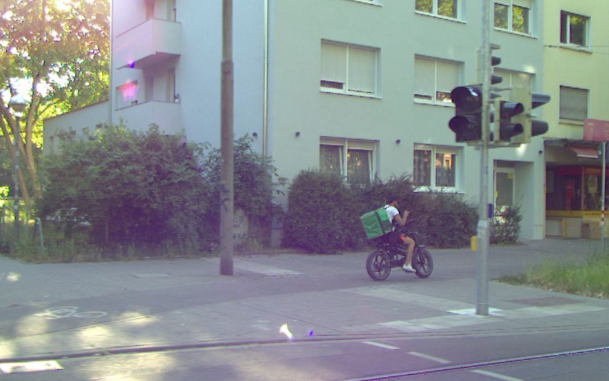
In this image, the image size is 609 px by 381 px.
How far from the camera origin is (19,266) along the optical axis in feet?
40.9

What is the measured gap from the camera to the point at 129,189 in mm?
15650

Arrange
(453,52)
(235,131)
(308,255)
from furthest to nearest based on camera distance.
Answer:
1. (453,52)
2. (235,131)
3. (308,255)

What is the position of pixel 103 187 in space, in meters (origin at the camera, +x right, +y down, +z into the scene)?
(-4.77, -0.06, 15.60)

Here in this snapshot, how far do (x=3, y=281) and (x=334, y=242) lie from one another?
32.9 feet

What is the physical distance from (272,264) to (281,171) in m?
5.68

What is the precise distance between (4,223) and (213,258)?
5.21 m

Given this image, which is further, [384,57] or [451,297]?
[384,57]

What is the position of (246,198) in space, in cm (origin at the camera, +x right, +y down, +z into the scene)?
(-160, 21, 1805)

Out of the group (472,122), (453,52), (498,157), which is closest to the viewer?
(472,122)

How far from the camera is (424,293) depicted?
1112cm

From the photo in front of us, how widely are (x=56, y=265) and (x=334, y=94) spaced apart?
34.8 ft

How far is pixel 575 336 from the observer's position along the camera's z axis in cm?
798

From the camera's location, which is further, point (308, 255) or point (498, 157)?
point (498, 157)

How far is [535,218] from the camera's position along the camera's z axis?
26.9m

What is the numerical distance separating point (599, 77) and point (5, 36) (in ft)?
92.3

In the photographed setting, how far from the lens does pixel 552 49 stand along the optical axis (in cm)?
2765

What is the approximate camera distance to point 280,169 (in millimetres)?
19684

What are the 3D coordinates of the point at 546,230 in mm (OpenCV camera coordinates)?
(9312, 1501, 27965)

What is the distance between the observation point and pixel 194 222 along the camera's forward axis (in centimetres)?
1803

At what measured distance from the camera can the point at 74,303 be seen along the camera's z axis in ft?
29.6

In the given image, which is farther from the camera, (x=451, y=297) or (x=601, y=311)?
(x=451, y=297)

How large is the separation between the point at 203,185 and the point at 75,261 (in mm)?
4838
